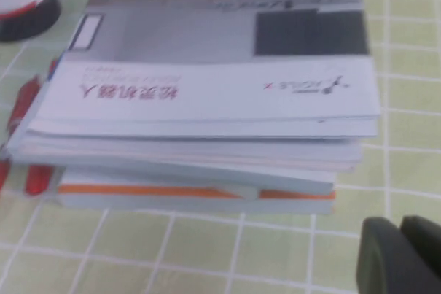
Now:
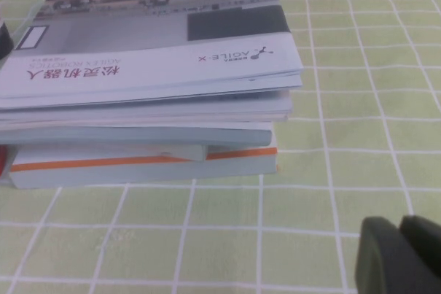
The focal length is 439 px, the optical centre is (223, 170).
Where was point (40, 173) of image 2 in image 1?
[88, 195]
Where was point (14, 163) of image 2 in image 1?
[61, 182]
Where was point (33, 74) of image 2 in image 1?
[86, 90]
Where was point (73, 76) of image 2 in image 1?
[129, 97]
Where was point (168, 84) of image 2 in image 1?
[227, 119]
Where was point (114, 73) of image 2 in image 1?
[171, 97]
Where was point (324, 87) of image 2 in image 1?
[390, 105]
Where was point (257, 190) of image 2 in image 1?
[308, 234]
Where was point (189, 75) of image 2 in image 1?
[250, 109]
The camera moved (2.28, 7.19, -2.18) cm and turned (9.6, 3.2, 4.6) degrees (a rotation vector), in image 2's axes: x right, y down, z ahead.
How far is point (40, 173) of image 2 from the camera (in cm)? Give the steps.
In image 1: (88, 195)
Lens distortion: small
Corrected for the turn = (88, 195) rotated by (-9.6, -3.2, -4.6) degrees = (62, 284)
Disparity in y = 284 - 173 = 111 px
Pixels from centre = 284 - 170 = 114 px
Depth = (focal length * move down - pixels from centre * move ahead) / disparity = (439 * 7.19 - 114 * (-2.18)) / 111 = (3156.41 - (-248.52)) / 111 = 3404.93 / 111 = 30.7 cm
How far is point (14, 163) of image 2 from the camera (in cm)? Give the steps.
In image 1: (61, 182)
Lens distortion: small
Corrected for the turn = (61, 182) rotated by (-9.6, -3.2, -4.6) degrees = (33, 272)
Disparity in y = 272 - 163 = 109 px
Pixels from centre = 272 - 170 = 102 px
Depth = (focal length * move down - pixels from centre * move ahead) / disparity = (439 * 7.19 - 102 * (-2.18)) / 109 = (3156.41 - (-222.36)) / 109 = 3378.77 / 109 = 31.0 cm
